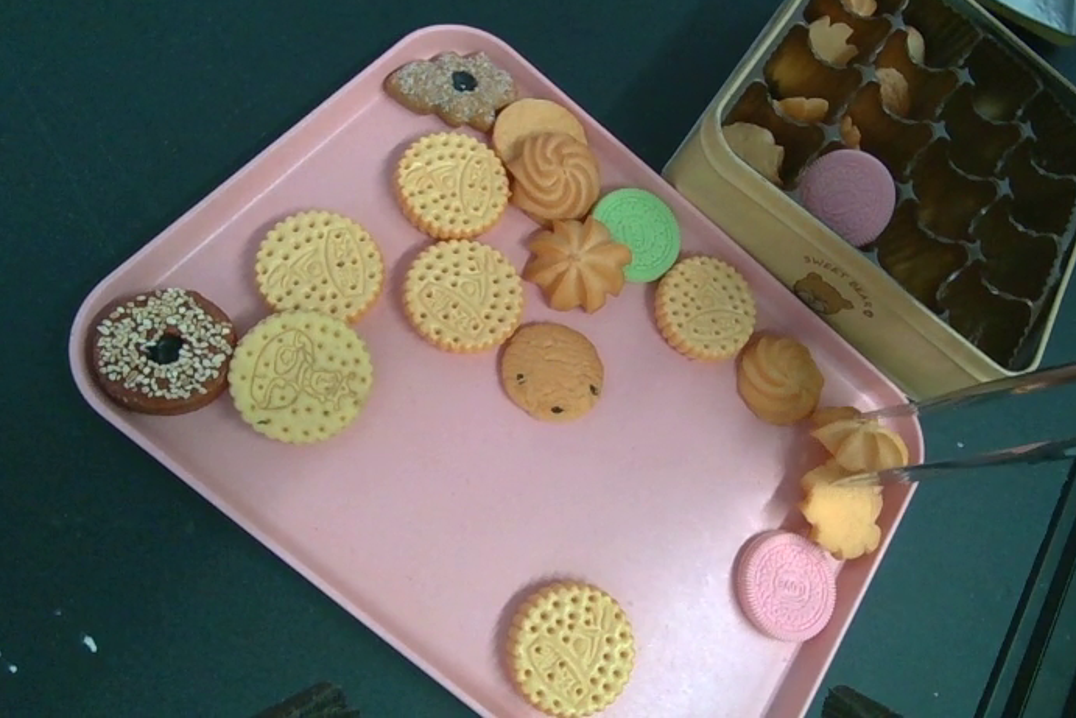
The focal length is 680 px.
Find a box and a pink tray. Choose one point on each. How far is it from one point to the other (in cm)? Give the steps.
Box: at (939, 298), depth ≈ 30.6 cm
Pink tray: at (461, 500), depth ≈ 25.9 cm
Offset across the image ≈ 22.3 cm
Depth offset = 30.6 − 25.9 = 4.7 cm
Total distance = √(offset across the image² + depth offset²) = √(22.3² + 4.7²) = 22.8 cm
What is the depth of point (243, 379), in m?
0.233
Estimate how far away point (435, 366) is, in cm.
26.9
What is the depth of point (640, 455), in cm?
28.5
